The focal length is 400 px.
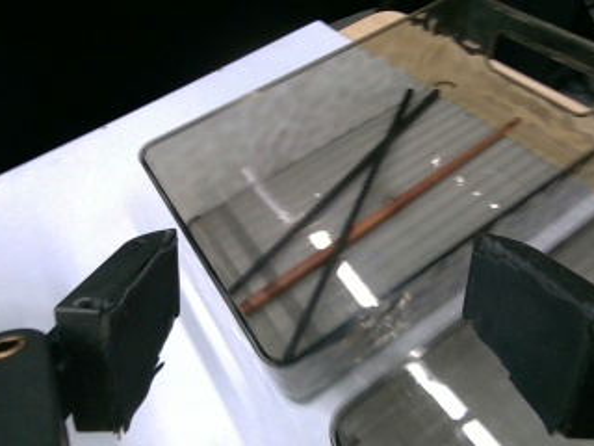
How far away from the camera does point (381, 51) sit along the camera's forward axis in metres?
0.293

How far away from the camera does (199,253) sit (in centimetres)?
18.5

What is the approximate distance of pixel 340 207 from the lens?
285 mm

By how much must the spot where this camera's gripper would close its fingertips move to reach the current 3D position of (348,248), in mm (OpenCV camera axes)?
(29, 10, 152)

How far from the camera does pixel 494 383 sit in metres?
0.210

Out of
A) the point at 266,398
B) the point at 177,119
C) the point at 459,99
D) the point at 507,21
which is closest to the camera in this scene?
the point at 266,398

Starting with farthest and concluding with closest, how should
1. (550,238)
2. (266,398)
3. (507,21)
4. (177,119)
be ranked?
(177,119)
(507,21)
(550,238)
(266,398)

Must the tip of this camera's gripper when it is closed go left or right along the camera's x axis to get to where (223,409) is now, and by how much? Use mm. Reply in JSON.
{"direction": "left", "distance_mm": 44}

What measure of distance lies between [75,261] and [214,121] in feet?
0.476

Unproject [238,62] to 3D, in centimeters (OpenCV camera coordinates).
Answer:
(-5.9, -16.2, 40.3)

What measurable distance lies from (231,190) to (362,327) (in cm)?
16.1

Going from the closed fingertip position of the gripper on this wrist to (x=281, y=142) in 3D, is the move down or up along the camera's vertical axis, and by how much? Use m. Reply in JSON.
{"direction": "up", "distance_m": 0.065}

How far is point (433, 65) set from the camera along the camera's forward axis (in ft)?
1.107

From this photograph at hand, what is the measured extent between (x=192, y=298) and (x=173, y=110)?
7.71 inches

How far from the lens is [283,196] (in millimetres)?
295

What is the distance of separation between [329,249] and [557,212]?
0.450 feet

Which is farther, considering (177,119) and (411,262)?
(177,119)

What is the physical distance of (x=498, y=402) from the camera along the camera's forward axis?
20.5 cm

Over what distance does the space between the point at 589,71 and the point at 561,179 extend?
4.33 inches

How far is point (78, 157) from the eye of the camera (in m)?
0.346

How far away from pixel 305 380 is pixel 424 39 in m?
0.267

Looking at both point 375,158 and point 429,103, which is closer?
point 375,158

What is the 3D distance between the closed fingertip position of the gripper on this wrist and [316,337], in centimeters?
13.5

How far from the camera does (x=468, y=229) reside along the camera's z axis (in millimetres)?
264

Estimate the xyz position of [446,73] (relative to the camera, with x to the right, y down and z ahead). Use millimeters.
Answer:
(125, -125, 341)

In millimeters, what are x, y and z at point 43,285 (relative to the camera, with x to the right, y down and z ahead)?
(-177, 43, 274)
